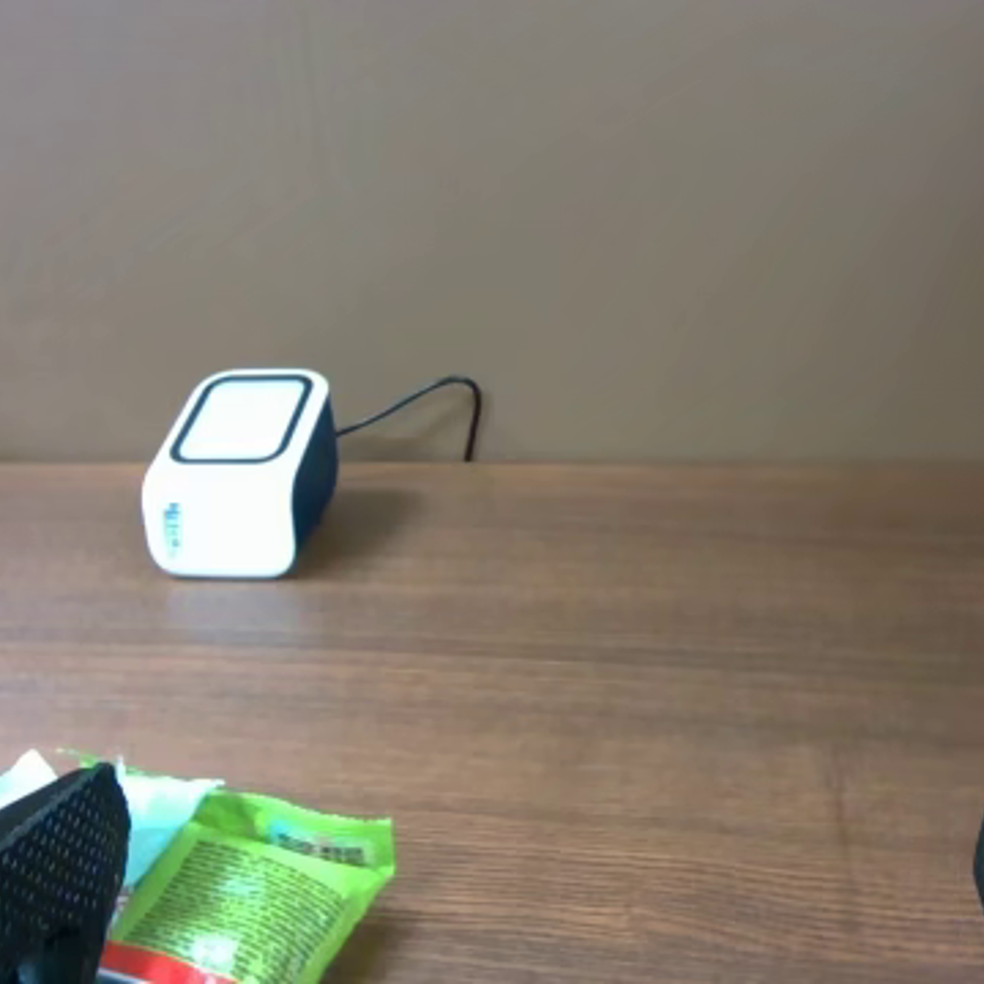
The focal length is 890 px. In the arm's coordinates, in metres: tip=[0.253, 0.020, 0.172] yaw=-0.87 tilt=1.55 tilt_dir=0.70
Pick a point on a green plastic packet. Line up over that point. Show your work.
Green plastic packet: at (266, 878)
Where the gripper would land: below the picture
Gap right in the picture ≈ -0.093 m
Gap up in the picture ≈ 0.119 m
Picture right, in the arm's axes = (cos(yaw), sin(yaw)) = (cos(-0.87), sin(-0.87)) = (0.645, -0.764)
Picture up, in the arm's axes = (-sin(yaw), cos(yaw)) = (0.764, 0.645)
Move = gap right * picture right + gap up * picture up = -0.093 * (0.645, -0.764) + 0.119 * (0.764, 0.645) = (0.031, 0.148) m
Target = tip + move = (0.253, 0.020) + (0.031, 0.148) = (0.284, 0.168) m
Distance to move = sqrt(0.031^2 + 0.148^2) = 0.151 m
Lined up to begin with (within 0.02 m)? 0.151 >= 0.02, so no
